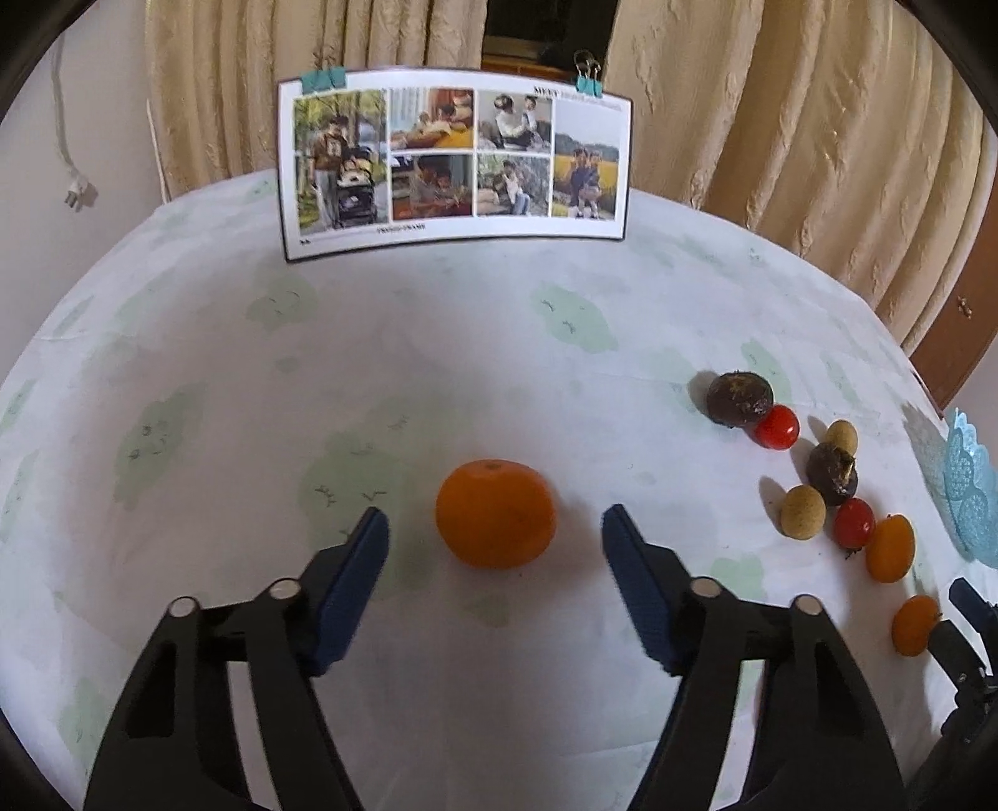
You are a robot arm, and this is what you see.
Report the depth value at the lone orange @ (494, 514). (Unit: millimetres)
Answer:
~110mm.
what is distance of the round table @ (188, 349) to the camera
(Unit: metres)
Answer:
~0.173m.
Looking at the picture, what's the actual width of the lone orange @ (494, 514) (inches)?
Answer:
~1.5in.
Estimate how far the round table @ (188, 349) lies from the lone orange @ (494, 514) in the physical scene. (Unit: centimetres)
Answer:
~20.5cm.
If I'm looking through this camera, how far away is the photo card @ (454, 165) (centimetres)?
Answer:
~24.0cm.
